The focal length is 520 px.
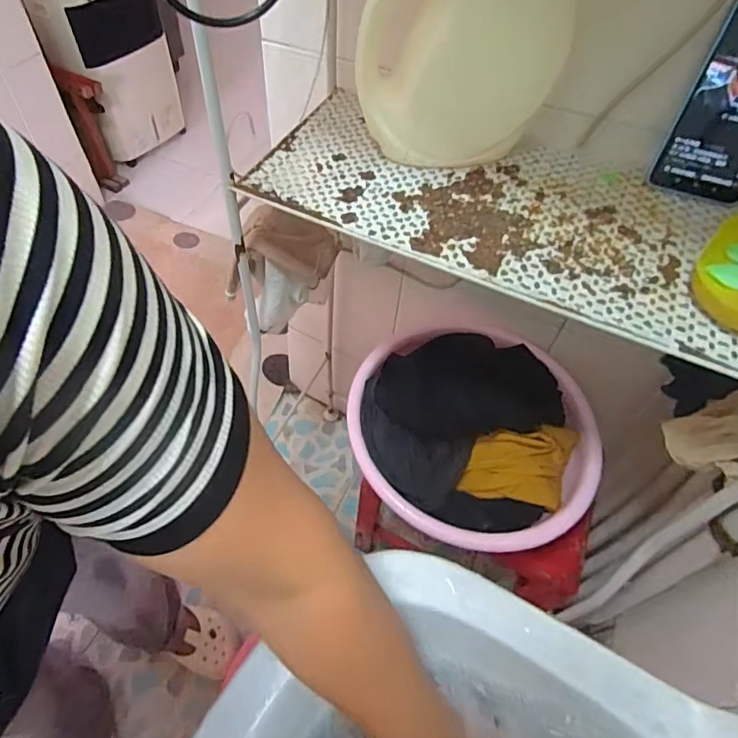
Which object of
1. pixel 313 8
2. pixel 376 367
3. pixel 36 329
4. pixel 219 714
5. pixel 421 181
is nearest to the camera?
pixel 36 329

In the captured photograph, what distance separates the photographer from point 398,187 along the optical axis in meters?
0.529

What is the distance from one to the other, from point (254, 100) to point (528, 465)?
2.557 ft

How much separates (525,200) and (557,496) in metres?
0.422

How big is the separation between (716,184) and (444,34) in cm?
30.3

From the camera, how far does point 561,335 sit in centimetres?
87.0

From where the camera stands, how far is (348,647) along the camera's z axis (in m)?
0.338

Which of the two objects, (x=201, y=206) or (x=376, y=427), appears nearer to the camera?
(x=376, y=427)

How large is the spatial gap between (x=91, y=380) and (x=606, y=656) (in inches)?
16.85

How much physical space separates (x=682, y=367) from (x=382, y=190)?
0.436m

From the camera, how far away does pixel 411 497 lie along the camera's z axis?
29.20 inches

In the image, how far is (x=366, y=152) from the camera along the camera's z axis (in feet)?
1.839

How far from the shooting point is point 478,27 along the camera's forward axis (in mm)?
447

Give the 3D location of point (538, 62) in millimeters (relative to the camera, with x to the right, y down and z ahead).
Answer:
(154, -286, 466)

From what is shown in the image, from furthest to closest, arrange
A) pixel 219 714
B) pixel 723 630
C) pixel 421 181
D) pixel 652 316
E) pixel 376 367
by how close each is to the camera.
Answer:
pixel 376 367
pixel 723 630
pixel 421 181
pixel 652 316
pixel 219 714

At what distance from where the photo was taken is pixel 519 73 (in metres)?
0.474

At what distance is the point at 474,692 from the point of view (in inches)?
17.51

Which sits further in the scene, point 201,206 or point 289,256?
point 201,206

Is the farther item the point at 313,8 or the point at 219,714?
the point at 313,8

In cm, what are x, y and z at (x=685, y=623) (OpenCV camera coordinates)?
(34.3, 27.2, 69.3)

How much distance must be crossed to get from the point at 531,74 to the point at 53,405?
505 millimetres

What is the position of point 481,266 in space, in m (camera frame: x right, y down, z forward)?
(0.096, -0.096, 0.471)

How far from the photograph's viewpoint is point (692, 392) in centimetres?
69.6
